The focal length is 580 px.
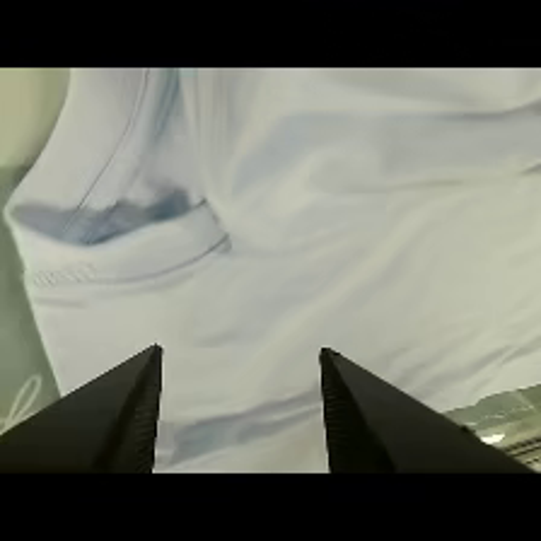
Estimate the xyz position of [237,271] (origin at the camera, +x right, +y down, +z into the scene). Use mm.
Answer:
(-6, -4, 262)

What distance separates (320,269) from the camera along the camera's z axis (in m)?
0.285

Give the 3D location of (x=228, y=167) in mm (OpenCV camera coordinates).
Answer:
(-9, -43, 223)

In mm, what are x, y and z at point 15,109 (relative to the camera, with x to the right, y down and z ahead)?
(-72, -52, 176)

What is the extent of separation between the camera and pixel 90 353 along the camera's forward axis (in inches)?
10.19

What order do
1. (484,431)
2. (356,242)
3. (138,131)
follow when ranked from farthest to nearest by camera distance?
(484,431) → (356,242) → (138,131)

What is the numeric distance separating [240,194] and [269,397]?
0.497 ft

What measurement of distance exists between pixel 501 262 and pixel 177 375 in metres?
0.206

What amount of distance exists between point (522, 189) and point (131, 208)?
8.40 inches

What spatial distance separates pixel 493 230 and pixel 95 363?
8.89 inches

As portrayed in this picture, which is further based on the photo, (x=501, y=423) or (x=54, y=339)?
(x=501, y=423)

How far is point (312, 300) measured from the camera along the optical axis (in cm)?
29.9

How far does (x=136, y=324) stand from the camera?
0.258m

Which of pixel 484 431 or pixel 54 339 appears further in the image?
pixel 484 431

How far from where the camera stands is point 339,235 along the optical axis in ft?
0.900

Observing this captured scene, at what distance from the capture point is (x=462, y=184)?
0.944 feet

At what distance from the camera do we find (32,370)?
25.1 cm

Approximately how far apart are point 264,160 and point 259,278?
2.53 inches

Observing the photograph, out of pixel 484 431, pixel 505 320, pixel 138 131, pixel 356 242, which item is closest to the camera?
pixel 138 131

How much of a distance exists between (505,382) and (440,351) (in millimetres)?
122

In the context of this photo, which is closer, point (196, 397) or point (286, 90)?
point (286, 90)

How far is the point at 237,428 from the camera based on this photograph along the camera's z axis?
0.352m

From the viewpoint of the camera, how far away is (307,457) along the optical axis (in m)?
0.418
